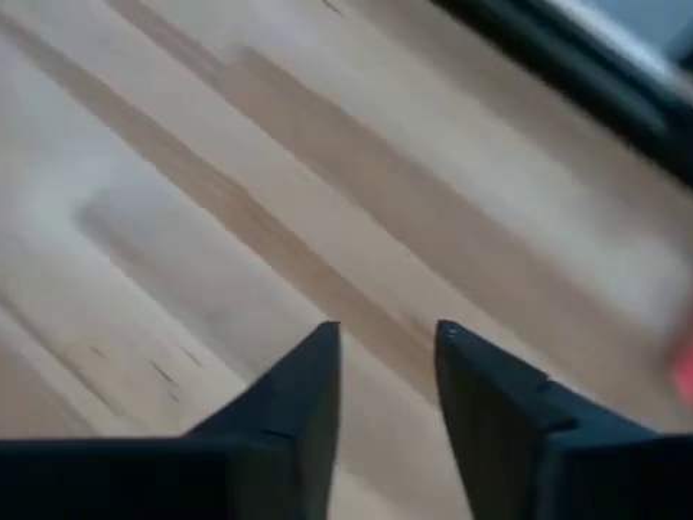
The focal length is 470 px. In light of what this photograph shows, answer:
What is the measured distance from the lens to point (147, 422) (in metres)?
0.198

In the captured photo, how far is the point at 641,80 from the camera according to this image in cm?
19.4

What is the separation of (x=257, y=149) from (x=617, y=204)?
0.161 metres

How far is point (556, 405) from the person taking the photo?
6.6cm

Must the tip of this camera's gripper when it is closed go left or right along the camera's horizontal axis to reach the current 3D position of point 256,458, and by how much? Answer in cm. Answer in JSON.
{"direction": "left", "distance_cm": 1.9}

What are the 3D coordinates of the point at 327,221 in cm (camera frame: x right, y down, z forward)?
(-0.9, -1.7, 20.7)

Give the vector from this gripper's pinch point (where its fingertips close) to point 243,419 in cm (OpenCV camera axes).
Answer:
(-2.5, 0.2, -4.7)

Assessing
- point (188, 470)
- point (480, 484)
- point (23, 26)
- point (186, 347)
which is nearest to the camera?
point (188, 470)

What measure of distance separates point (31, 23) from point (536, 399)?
27.5 cm

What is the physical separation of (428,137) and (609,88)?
3.06 inches

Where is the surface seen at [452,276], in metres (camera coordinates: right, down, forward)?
(0.046, 0.007, 0.202)

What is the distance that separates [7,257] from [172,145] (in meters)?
0.089

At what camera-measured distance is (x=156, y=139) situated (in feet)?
0.707

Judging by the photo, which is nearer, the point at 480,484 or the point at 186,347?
the point at 480,484

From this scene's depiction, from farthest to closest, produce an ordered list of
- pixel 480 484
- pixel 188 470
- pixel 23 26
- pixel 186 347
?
pixel 23 26, pixel 186 347, pixel 480 484, pixel 188 470

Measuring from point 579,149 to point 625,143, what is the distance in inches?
0.81

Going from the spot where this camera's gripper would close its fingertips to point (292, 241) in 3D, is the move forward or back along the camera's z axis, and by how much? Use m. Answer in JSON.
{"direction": "forward", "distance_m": 0.098}

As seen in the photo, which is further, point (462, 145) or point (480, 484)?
point (462, 145)

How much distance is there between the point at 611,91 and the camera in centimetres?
19.6

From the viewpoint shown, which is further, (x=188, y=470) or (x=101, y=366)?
(x=101, y=366)

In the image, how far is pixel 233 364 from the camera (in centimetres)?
20.0

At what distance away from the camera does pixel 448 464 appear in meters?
0.191

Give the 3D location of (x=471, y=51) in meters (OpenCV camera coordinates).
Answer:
(0.058, -0.097, 0.216)

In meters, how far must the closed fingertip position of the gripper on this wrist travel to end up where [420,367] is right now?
0.094

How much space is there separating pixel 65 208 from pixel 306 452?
199 millimetres

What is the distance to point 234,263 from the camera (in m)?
0.206

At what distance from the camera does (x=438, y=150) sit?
210 millimetres
